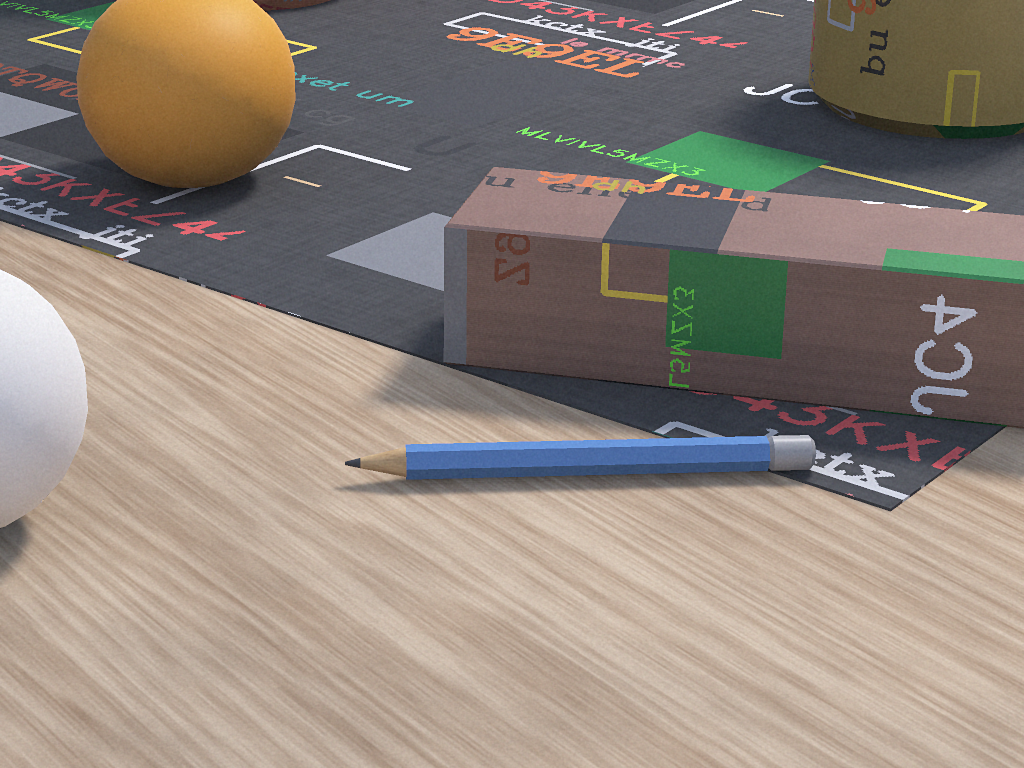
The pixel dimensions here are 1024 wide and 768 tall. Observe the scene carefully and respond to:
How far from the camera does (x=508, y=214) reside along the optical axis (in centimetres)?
52.6

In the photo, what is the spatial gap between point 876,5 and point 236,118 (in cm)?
21.0

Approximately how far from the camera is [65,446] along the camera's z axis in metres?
0.438

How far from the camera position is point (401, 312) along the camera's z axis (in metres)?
0.564

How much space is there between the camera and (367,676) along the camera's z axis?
40.4 centimetres

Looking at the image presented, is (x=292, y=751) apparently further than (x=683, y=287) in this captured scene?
No

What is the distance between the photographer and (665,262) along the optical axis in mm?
510

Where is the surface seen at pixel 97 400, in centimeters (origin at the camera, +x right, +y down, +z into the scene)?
(-9.7, 0.4, 51.4)

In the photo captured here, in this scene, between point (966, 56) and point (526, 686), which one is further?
point (966, 56)

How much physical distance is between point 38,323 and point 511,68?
14.46 inches

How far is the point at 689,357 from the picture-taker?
518mm

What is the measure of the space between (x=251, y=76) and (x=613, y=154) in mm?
124

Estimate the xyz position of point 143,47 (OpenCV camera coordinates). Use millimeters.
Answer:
(-103, -94, 616)

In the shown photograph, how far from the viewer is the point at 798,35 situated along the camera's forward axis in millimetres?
822

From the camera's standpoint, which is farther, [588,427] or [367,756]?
[588,427]

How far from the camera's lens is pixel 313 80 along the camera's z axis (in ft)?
2.484

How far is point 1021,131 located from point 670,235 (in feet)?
0.787
